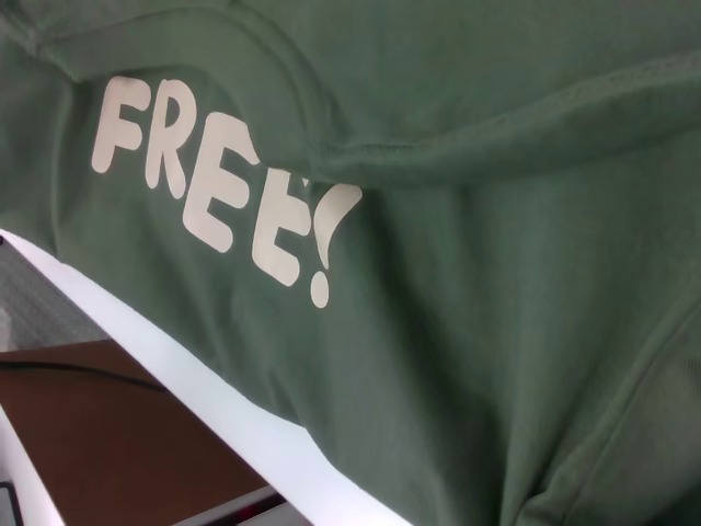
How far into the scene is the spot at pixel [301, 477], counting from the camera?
9.7 inches.
